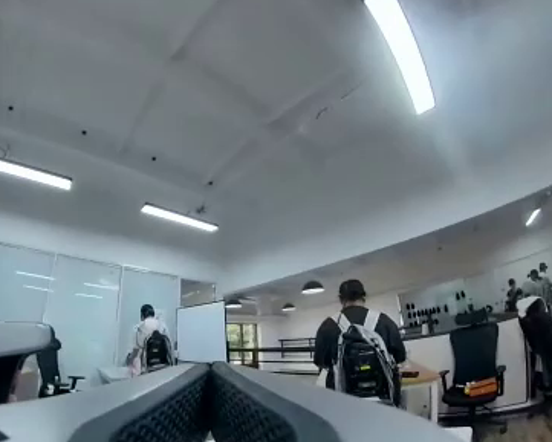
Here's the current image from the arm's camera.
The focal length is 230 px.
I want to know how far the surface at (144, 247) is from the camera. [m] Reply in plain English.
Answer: 3.71 meters from the camera.
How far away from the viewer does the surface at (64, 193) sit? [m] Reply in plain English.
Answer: Looks like 2.84 meters.
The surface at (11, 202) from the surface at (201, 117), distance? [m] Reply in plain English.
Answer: Close to 3.21 meters.
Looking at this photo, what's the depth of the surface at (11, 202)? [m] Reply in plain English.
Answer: Roughly 2.11 meters.
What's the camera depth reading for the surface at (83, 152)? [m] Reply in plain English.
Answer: The camera is 2.52 meters from the surface at (83, 152).
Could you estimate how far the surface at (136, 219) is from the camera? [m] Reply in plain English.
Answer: It's about 3.76 meters away.
